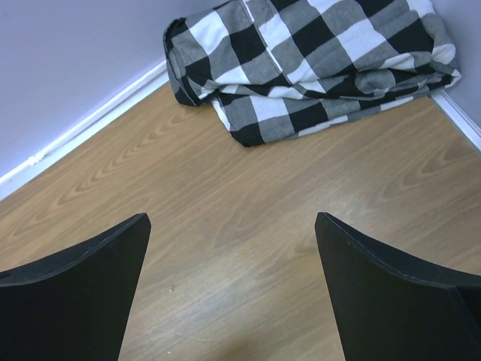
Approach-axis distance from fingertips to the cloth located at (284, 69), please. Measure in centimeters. Roughly 25.1 cm.
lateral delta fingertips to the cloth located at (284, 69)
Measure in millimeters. 59 mm right.
